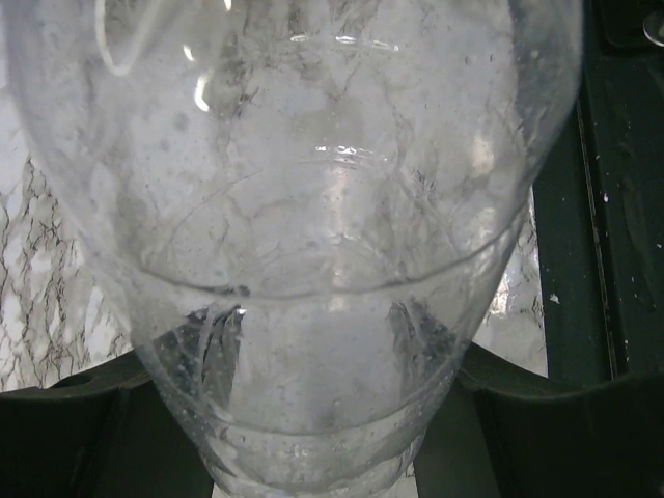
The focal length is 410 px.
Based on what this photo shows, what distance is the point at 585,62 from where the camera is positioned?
25.8cm

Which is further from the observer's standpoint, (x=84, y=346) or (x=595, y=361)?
(x=84, y=346)

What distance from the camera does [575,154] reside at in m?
0.246

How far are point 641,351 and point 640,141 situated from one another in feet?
0.402

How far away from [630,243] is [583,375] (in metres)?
0.078

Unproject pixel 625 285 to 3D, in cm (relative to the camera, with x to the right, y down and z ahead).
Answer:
(15.7, 1.7, 21.8)

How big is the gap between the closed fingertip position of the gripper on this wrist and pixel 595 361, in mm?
161

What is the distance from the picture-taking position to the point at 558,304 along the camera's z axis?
0.727ft

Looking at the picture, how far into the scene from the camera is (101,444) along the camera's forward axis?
60 millimetres

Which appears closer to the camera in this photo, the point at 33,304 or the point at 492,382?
the point at 492,382

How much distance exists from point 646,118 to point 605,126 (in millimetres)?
23

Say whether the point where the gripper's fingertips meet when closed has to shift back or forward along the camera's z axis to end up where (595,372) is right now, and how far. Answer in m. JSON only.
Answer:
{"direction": "forward", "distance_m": 0.061}

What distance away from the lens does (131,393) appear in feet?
0.226

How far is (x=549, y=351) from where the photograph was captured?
0.215 meters

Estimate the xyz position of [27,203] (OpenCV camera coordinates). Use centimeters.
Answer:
(-22.4, -3.7, 29.3)

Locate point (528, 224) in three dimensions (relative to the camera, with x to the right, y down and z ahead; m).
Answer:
(0.112, -0.017, 0.233)

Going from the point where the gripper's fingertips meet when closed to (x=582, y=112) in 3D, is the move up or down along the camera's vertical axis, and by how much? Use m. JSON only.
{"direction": "up", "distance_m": 0.107}

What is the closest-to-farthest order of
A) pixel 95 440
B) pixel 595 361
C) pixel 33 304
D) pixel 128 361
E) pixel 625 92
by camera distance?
1. pixel 95 440
2. pixel 128 361
3. pixel 595 361
4. pixel 625 92
5. pixel 33 304

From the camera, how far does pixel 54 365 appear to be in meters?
0.253

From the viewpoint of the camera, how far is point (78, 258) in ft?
0.895

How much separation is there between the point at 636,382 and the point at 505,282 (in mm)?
204

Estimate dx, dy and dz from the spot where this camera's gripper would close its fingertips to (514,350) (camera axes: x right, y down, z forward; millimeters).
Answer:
(102, 33, 66)

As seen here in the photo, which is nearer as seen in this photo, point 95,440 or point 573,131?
point 95,440

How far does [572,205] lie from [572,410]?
23.0 cm

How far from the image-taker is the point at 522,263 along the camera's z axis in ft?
0.747

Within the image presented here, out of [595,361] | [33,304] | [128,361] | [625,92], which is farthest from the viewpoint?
[33,304]

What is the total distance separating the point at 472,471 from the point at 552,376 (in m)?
0.174
